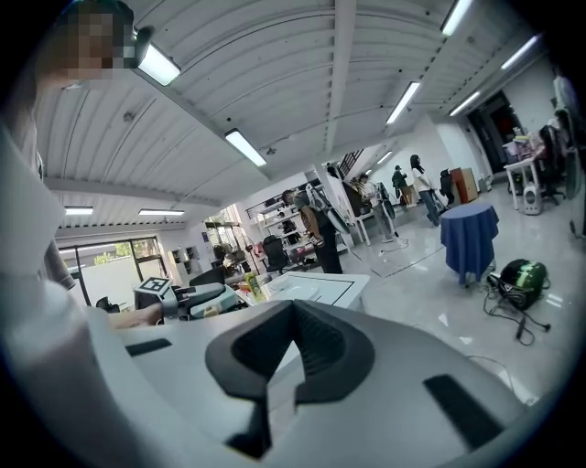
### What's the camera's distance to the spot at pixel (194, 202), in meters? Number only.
3.224

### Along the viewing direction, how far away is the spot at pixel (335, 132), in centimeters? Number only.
278.9

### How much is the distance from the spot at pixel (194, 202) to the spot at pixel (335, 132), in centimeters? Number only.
400.2

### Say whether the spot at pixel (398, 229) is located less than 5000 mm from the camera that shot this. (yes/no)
yes

